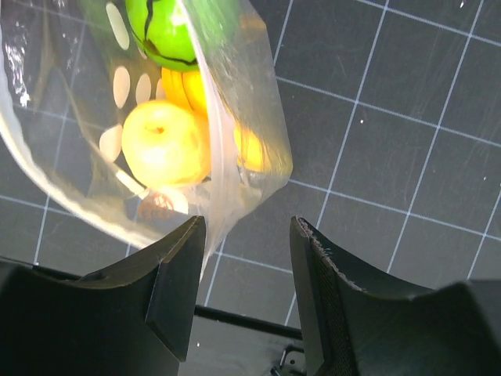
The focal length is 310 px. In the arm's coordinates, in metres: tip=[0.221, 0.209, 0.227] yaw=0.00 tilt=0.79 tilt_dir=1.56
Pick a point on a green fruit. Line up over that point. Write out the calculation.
Green fruit: pixel (157, 21)
Spot straight below the gripper: (248, 187)
Error right in the picture ≈ -0.060 m
Error up in the picture ≈ 0.123 m
Picture right, in the arm's axes = (cos(yaw), sin(yaw)) = (cos(0.00), sin(0.00)) = (1.000, 0.000)
Picture up, in the arm's axes = (-sin(yaw), cos(yaw)) = (0.000, 1.000)
Move = error right × picture right + error up × picture up = -0.060 × (1.000, 0.000) + 0.123 × (0.000, 1.000) = (-0.060, 0.123) m
Target = tip + move = (0.221, 0.209) + (-0.060, 0.123) = (0.161, 0.332) m
Distance to move = √((-0.060)² + 0.123²) = 0.137 m
Already lined up (within 0.02 m)? 0.137 ≥ 0.02, so no
